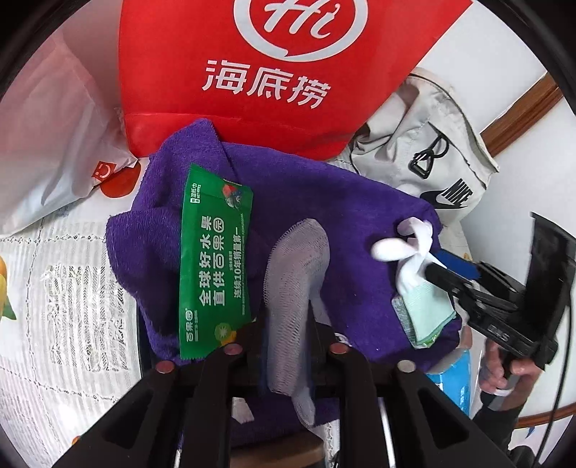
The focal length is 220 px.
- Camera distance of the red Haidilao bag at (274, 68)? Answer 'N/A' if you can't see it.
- approximately 11.6 cm
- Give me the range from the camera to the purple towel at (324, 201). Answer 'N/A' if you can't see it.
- approximately 21.9 cm
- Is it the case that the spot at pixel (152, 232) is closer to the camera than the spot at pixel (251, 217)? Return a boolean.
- true
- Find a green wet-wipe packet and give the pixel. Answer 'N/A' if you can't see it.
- (214, 259)
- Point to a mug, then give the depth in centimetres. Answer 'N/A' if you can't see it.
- N/A
